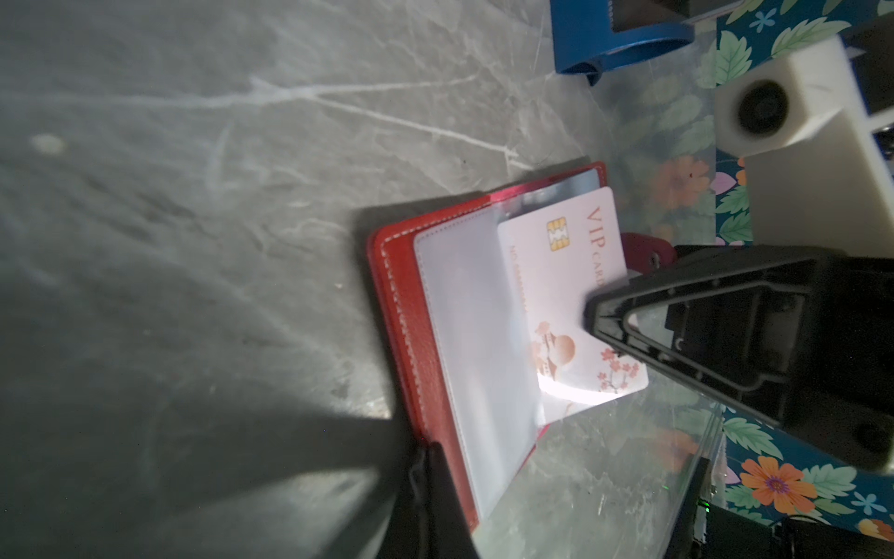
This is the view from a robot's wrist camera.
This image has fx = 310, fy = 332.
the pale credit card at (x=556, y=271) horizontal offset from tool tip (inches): 2 to the right
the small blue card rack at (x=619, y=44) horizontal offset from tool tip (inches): 3 to the right
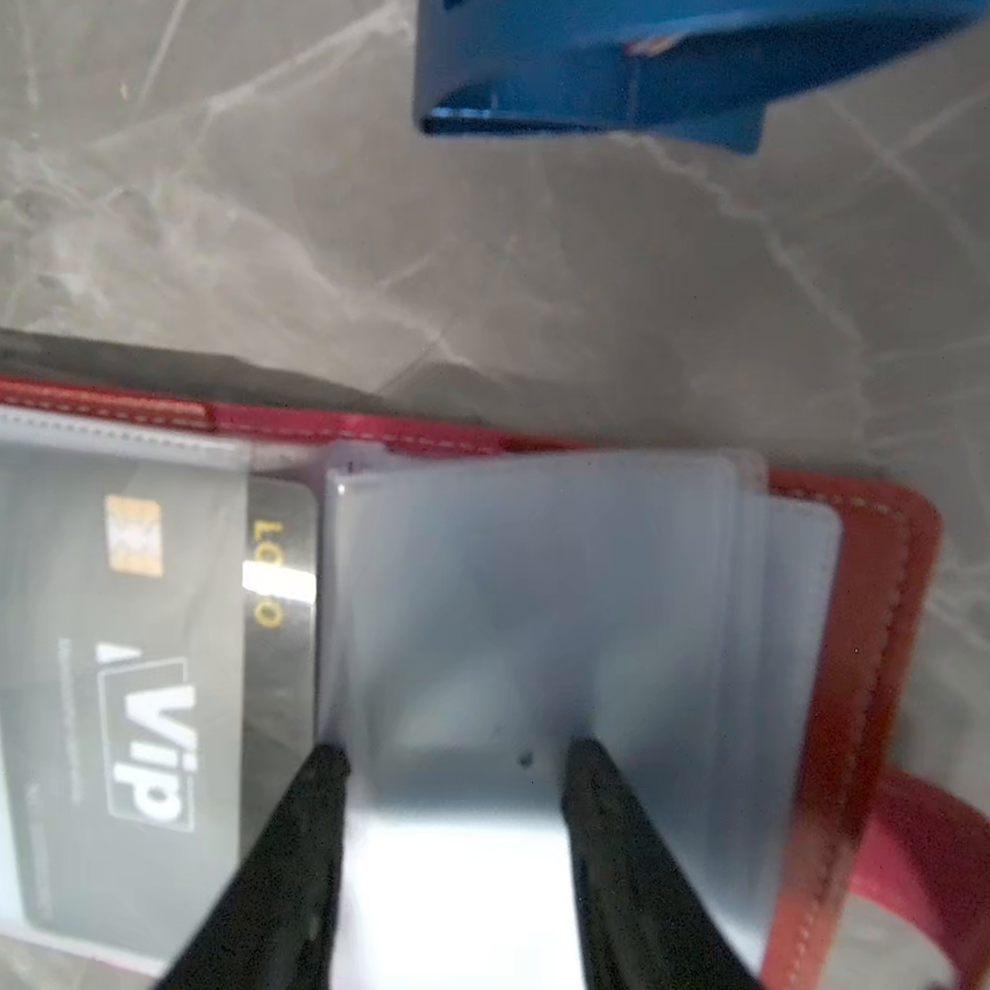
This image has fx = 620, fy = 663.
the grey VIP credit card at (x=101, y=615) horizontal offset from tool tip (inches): 2 to the left
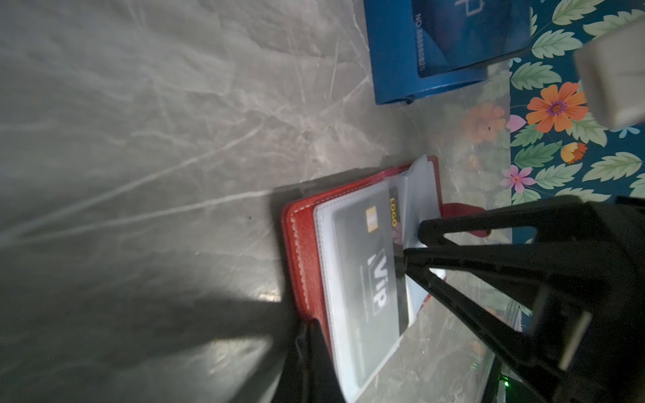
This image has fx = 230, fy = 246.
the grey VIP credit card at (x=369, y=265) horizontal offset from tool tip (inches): 1 to the right
